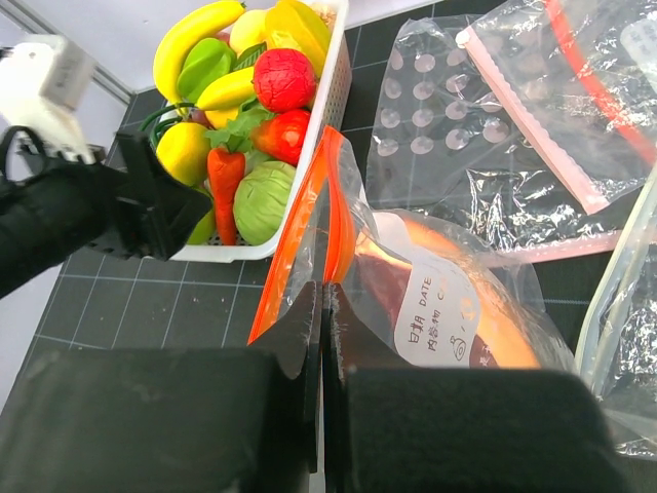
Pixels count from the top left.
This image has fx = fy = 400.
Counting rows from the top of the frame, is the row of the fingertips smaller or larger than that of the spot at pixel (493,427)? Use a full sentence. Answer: The row number is smaller for the fingertips.
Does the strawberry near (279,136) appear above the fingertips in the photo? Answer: Yes.
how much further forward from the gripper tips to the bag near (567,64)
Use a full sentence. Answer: To be level with the bag near (567,64), the gripper must still advance 0.300 metres.
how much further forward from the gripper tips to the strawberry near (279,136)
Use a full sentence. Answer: To be level with the strawberry near (279,136), the gripper must still advance 0.282 metres.
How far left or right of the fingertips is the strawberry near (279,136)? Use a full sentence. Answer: Lining my fingers up with the strawberry near (279,136) takes a sideways move of 0.052 metres to the left.
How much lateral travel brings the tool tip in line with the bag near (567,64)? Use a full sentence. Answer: The arm's lateral step to align the jaws with the bag near (567,64) is 0.230 metres to the right.
